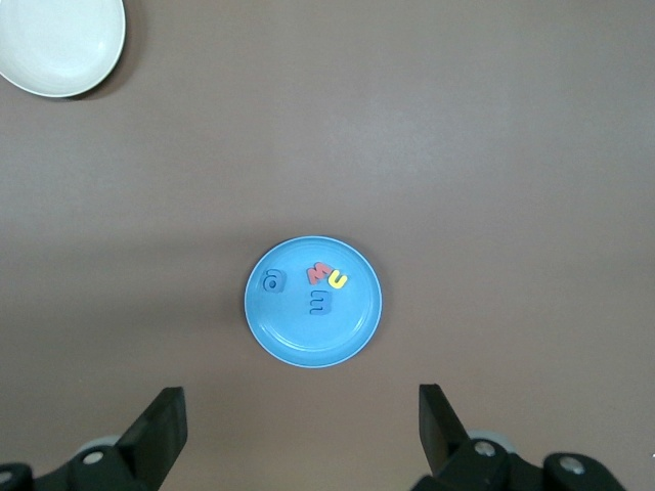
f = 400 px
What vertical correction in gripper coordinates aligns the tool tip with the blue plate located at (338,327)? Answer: down by 0.110 meters
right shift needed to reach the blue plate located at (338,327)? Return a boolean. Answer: true
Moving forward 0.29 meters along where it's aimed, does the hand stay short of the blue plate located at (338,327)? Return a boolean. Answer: true
